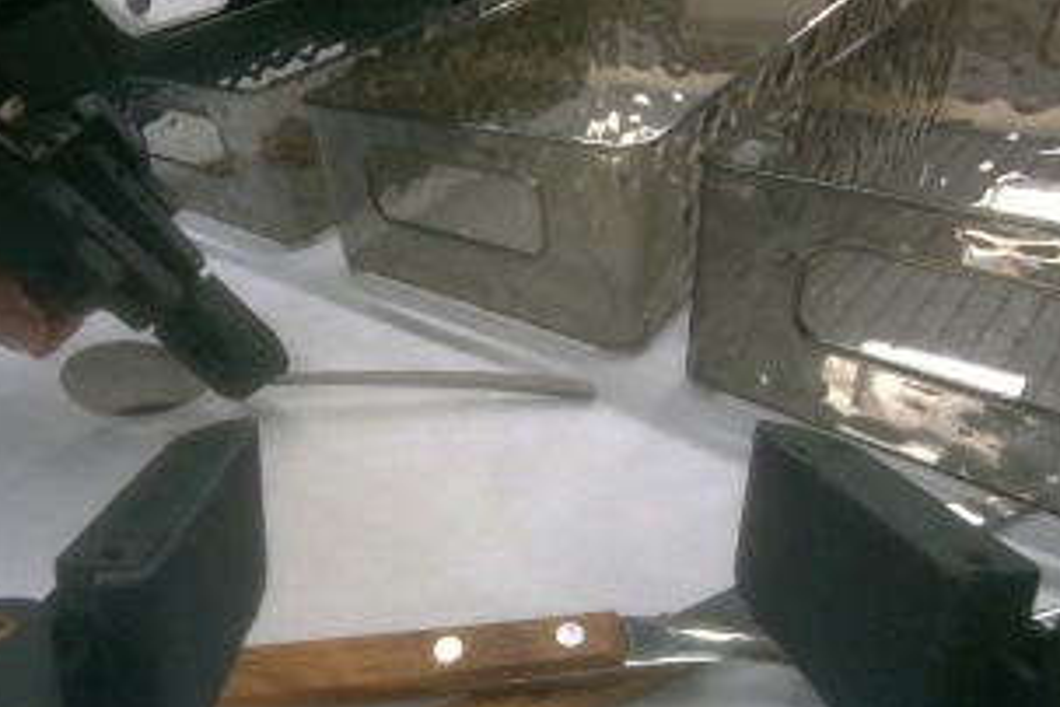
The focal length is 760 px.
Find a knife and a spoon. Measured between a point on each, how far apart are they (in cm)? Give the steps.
Knife: pixel (302, 673), depth ≈ 17.2 cm
Spoon: pixel (127, 379), depth ≈ 25.3 cm
Offset in the image plane ≈ 10.1 cm
Depth offset = 25.3 - 17.2 = 8.1 cm
Total distance = √(offset in the image plane² + depth offset²) = √(10.1² + 8.1²) = 12.9 cm
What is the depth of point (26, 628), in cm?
6.3
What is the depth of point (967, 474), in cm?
20.0
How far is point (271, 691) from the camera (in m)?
0.171
